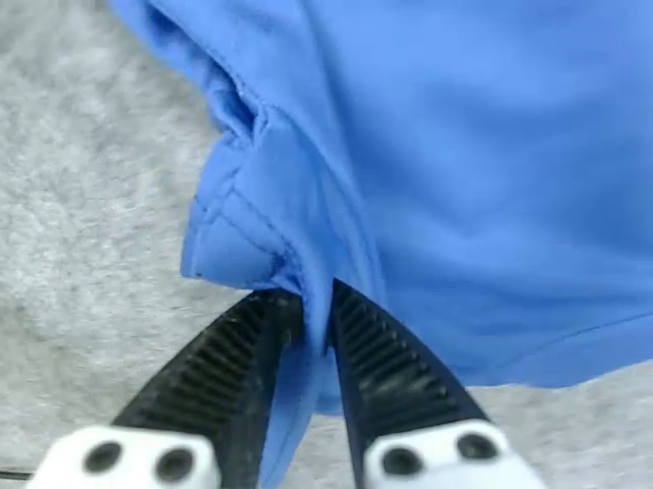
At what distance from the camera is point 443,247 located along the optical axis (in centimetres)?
16.9

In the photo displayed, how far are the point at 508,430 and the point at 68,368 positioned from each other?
0.21 meters

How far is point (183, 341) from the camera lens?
20.8 centimetres

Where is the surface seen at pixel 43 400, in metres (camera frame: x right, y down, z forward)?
(-0.135, 0.079, 0.225)

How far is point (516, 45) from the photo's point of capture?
0.14 meters

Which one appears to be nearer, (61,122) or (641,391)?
(61,122)

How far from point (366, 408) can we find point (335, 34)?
105 millimetres

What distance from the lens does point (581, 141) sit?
15.3 cm

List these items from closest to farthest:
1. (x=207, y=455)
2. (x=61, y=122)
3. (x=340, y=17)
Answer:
(x=207, y=455), (x=340, y=17), (x=61, y=122)

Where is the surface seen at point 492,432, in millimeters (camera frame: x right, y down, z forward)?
(28, 32, 77)

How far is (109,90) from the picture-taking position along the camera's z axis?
6.11 inches

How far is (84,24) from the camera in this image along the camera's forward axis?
0.478 feet

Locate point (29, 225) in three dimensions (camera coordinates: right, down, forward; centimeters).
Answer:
(-11.4, -0.5, 18.1)

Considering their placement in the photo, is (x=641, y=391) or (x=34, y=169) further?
(x=641, y=391)

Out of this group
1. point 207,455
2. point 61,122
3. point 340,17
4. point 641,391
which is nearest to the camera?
point 207,455

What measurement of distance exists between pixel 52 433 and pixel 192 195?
160mm

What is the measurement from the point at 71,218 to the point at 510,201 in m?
0.16

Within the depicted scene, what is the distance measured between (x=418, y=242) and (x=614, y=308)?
8.0cm

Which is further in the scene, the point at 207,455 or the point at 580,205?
the point at 580,205

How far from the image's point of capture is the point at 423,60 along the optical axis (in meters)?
0.14

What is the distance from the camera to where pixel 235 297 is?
0.639 feet

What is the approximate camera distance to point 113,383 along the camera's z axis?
0.22 meters
